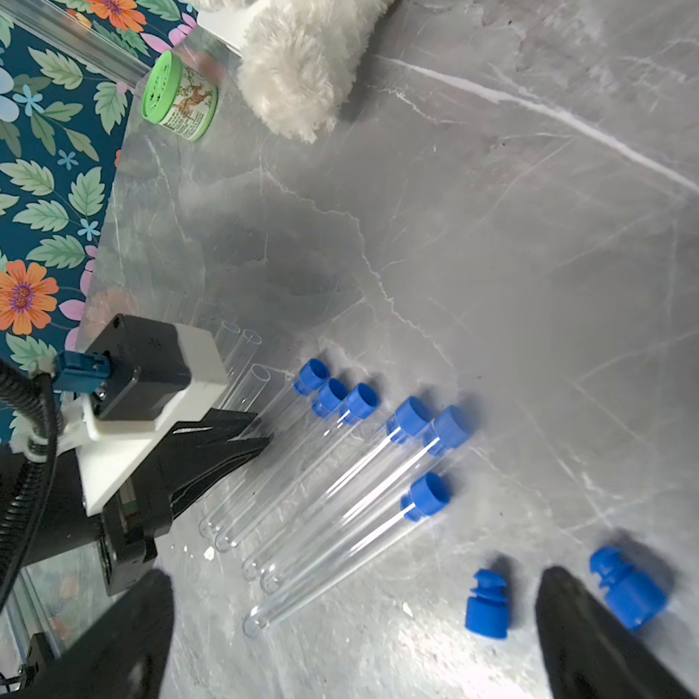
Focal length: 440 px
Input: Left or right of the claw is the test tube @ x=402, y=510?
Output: I'm going with right.
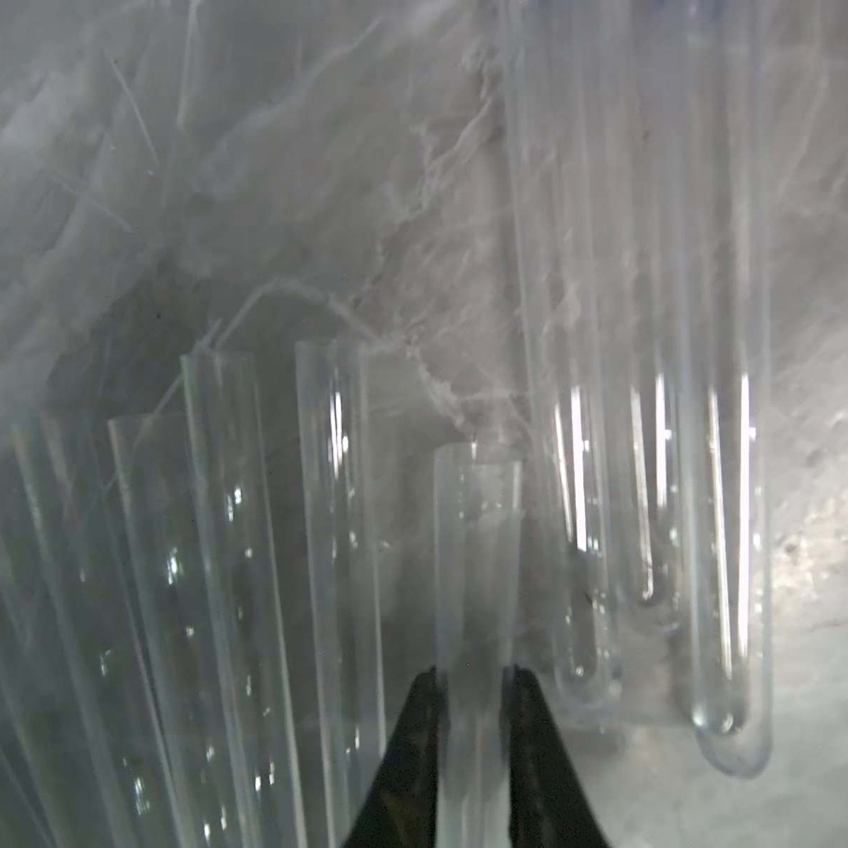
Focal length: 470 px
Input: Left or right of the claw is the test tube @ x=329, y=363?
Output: I'm going with left.
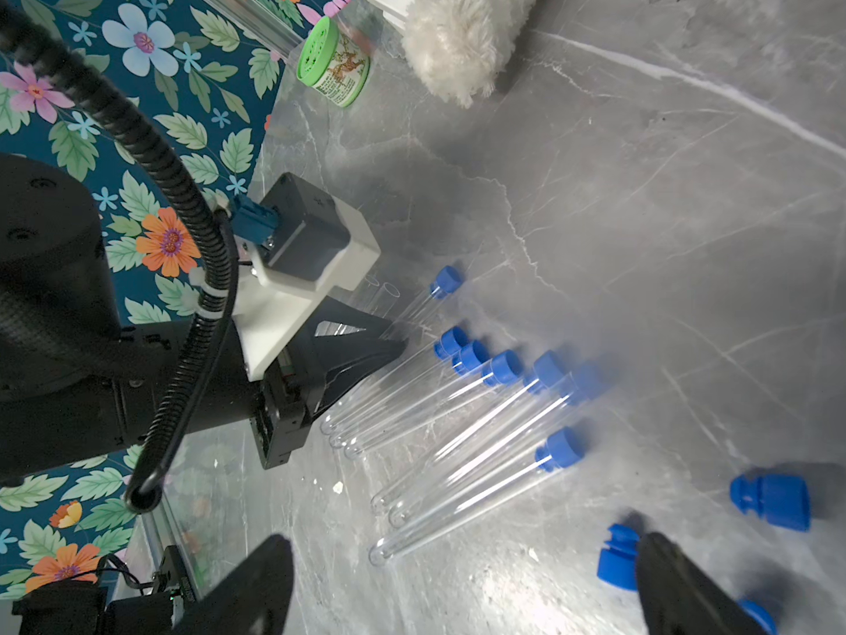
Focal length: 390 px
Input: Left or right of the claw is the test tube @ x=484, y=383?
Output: I'm going with right.
